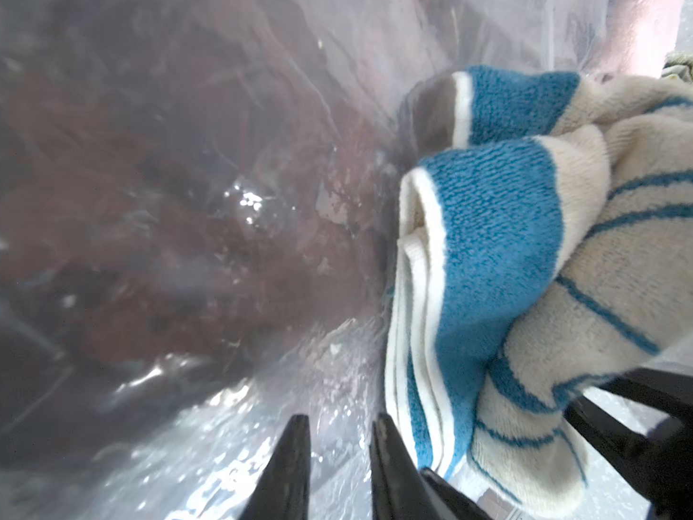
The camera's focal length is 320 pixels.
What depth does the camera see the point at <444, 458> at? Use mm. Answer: Around 152 millimeters
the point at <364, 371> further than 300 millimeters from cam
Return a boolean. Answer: False
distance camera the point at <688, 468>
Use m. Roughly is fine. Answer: Around 0.14 meters
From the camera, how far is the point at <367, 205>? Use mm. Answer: Around 122 millimeters
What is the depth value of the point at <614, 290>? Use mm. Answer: Around 113 millimeters
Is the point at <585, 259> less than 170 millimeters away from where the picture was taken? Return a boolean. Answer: True
